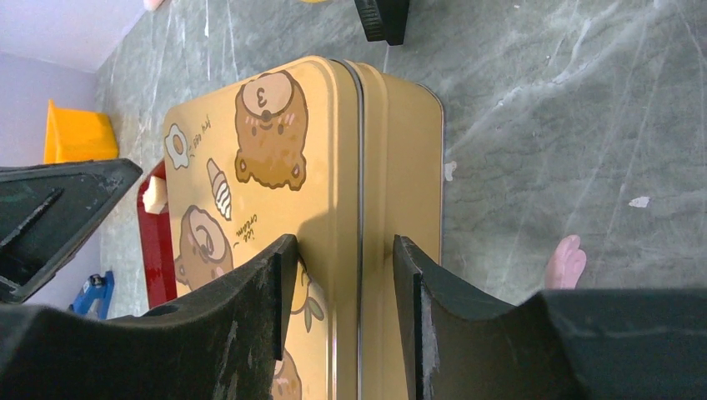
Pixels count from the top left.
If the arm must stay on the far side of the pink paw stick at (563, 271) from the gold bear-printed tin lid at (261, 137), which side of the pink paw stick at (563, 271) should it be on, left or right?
Right
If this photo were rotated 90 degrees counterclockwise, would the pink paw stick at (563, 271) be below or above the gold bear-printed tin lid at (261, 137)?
Above
